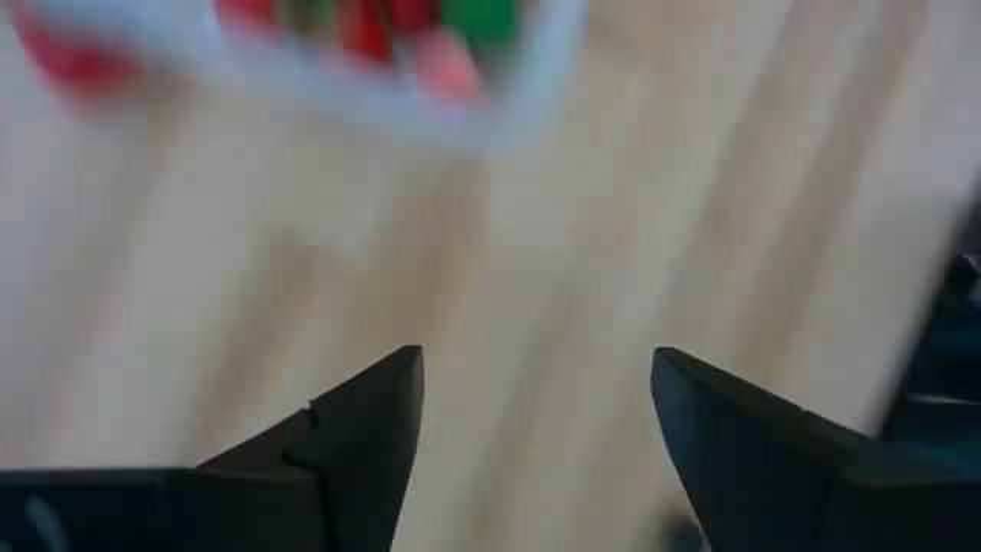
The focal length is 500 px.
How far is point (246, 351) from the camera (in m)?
0.215
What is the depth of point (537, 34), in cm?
22.6
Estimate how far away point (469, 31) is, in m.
0.204
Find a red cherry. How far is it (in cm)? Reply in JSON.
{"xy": [86, 69], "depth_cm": 19.3}
